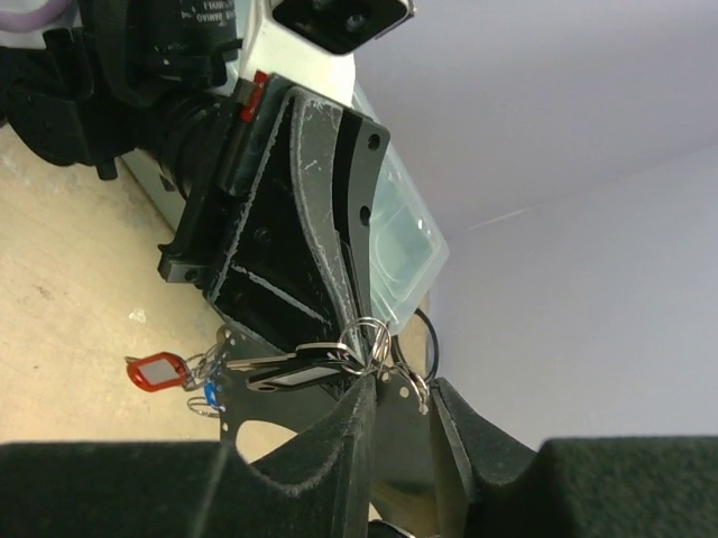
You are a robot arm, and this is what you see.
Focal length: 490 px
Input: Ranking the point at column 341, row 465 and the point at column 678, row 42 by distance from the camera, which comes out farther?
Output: the point at column 678, row 42
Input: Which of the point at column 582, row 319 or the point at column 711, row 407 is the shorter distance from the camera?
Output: the point at column 711, row 407
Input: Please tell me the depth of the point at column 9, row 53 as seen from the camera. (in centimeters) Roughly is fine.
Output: 26 cm
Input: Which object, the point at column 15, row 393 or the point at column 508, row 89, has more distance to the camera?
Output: the point at column 508, row 89
